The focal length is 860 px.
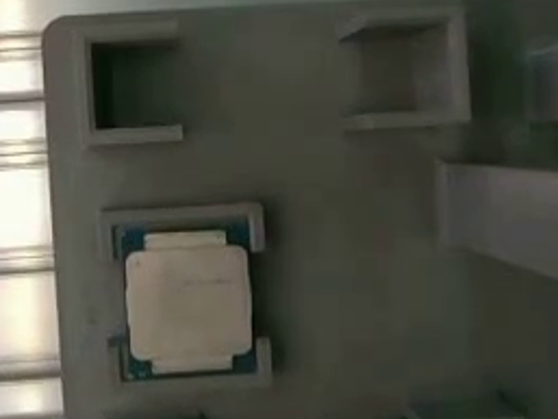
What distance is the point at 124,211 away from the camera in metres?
0.30

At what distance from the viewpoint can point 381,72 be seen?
0.32 meters

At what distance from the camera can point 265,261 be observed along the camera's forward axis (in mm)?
319

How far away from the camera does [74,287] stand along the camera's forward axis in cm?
30.8

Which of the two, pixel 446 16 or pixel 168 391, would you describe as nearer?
pixel 446 16

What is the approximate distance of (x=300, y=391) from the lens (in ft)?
1.07

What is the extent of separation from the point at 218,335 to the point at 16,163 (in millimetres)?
96

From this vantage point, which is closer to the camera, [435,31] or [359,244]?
[435,31]

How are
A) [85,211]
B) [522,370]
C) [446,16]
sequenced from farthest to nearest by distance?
[522,370]
[85,211]
[446,16]

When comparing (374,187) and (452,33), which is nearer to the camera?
(452,33)

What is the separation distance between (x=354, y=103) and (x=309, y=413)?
11.5cm

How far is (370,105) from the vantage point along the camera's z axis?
0.32 m

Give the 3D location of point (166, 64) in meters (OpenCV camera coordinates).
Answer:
(-0.041, -0.053, 0.306)

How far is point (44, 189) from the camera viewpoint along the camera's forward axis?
1.012 feet

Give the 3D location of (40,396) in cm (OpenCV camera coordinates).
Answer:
(-8.9, 6.9, 31.7)

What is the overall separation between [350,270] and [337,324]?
21mm

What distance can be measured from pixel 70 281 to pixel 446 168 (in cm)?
14.2

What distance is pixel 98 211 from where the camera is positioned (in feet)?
1.01

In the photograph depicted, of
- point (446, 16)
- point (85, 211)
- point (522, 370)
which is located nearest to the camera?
point (446, 16)

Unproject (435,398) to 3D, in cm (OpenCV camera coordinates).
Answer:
(5.7, 6.9, 33.5)

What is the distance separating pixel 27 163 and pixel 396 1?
0.489 ft

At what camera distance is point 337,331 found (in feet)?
1.07

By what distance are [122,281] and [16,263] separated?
4.1cm
